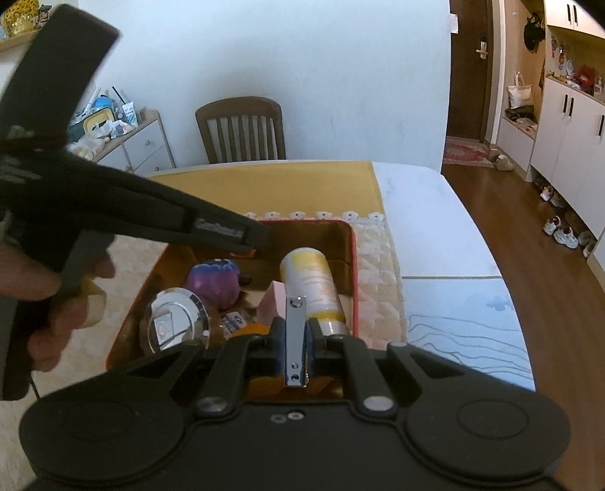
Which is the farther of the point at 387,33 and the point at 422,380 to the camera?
the point at 387,33

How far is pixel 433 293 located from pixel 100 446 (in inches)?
11.22

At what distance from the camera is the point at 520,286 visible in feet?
3.506

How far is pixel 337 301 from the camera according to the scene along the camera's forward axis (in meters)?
0.208

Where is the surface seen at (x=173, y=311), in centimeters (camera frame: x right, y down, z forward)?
(-9.8, 4.2, 20.6)

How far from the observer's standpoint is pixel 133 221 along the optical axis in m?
0.079

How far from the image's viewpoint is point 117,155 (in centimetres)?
83.9

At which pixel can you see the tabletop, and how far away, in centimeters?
(435, 226), 33.2 centimeters

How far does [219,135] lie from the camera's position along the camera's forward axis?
1.112 meters

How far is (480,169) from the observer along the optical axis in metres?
1.939

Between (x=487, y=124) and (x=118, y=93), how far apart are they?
118.22 inches

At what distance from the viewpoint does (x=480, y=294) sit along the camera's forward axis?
24.8cm

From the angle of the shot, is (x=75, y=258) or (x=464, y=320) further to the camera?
(x=464, y=320)

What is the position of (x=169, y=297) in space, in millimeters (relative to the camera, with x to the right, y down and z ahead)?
(-104, 32, 212)

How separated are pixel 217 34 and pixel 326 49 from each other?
43.6 cm

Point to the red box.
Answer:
(353, 264)

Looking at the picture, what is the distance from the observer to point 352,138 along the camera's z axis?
1.094 metres

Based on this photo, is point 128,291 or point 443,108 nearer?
point 128,291

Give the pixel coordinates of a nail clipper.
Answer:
(295,339)

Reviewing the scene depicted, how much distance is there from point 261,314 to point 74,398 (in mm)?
191
